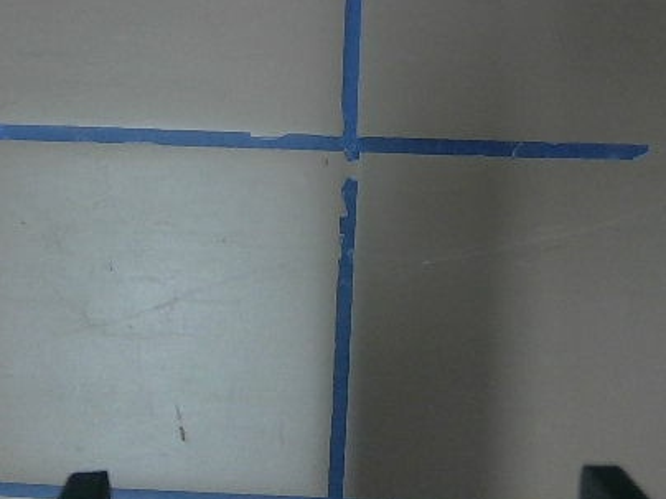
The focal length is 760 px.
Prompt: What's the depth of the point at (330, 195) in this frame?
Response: Approximately 48.4 cm.

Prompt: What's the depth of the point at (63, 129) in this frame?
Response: Approximately 47.1 cm.

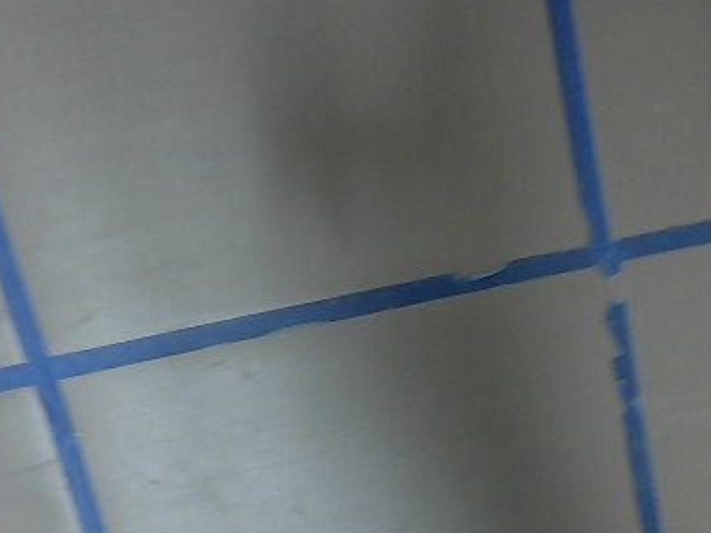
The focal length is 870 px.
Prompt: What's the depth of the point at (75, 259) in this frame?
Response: Approximately 34.6 cm.

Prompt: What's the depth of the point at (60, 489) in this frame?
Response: Approximately 36.5 cm.

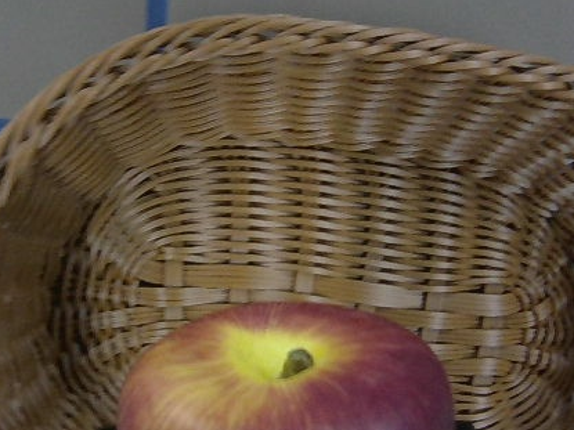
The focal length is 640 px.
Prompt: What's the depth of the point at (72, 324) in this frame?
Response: Approximately 28.2 cm.

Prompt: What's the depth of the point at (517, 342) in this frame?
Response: Approximately 33.5 cm.

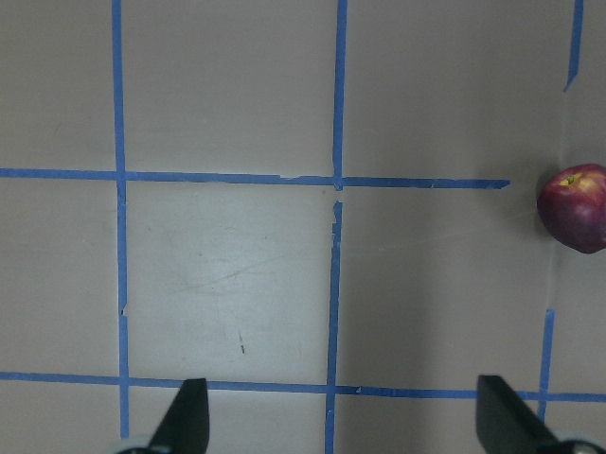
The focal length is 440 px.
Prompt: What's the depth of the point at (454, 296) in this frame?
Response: Approximately 48.8 cm.

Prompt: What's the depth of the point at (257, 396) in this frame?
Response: Approximately 50.8 cm.

